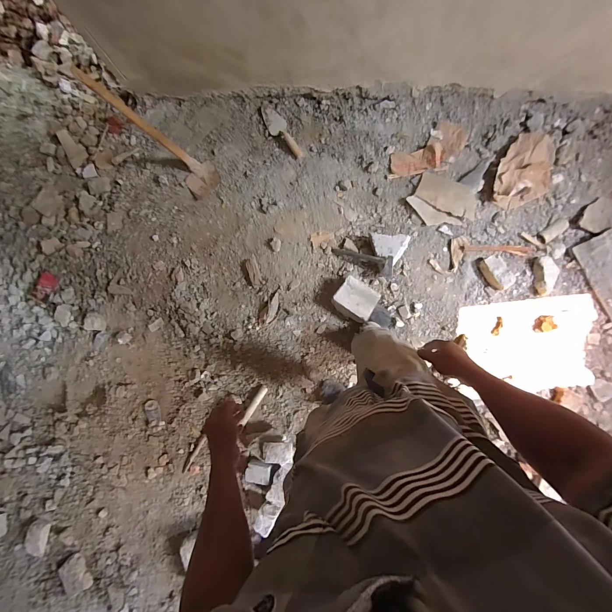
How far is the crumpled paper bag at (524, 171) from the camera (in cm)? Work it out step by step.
Opposite edges: (522, 132), (521, 205)
Physical size across the view ≈ 30.2 cm
Apparent size = √((522 − 521)² + (205 − 132)²) = 73 px
Focal length ≈ 300 px
Distance from the camera = focal length × physical size / apparent size = 300 × 30.2 / 73 = 124.1 cm
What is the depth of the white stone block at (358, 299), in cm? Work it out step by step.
Opposite edges: (337, 290), (373, 310)
Physical size across the view ≈ 17.4 cm
Apparent size = √((373 − 337)² + (310 − 290)²) = 41 px
Distance from the camera = focal length × physical size / apparent size = 300 × 17.4 / 41 = 127.3 cm
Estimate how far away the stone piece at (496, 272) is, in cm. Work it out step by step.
Opposite edges: (484, 258), (506, 289)
Physical size across the view ≈ 15.5 cm
Apparent size = √((506 − 484)² + (289 − 258)²) = 38 px
Distance from the camera = focal length × physical size / apparent size = 300 × 15.5 / 38 = 122.4 cm
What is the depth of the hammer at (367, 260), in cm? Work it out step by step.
Opposite edges: (332, 251), (392, 262)
Physical size across the view ≈ 26.3 cm
Apparent size = √((392 − 332)² + (262 − 251)²) = 61 px
Distance from the camera = focal length × physical size / apparent size = 300 × 26.3 / 61 = 129.3 cm
